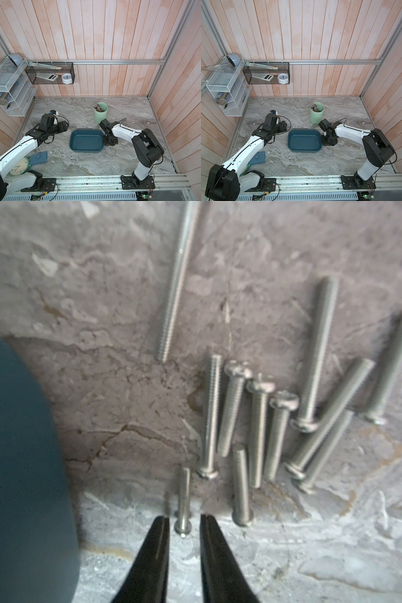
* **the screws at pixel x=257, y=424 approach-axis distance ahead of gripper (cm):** 0.5
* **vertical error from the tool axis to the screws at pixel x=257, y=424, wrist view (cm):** up by 4.5
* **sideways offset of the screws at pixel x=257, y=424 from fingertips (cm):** right by 2.4
